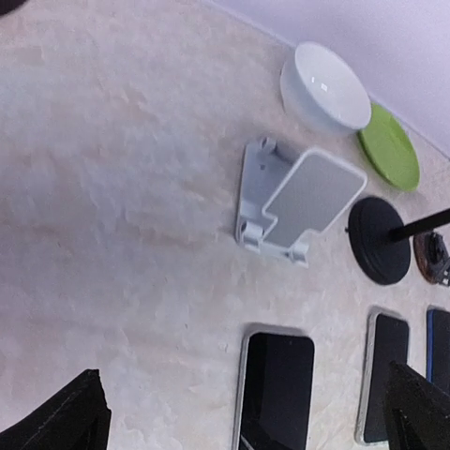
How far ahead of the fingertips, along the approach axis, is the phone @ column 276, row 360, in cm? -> Approximately 12.0 cm.
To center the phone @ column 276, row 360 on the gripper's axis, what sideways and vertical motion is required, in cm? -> Right 2.8 cm, down 12.7 cm.
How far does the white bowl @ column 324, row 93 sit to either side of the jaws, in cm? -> Right 10.6 cm.
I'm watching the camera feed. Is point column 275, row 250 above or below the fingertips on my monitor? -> Above.
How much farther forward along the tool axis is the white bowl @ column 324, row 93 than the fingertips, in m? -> Approximately 0.358 m.
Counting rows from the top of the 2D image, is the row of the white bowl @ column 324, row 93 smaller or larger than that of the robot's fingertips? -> Smaller.
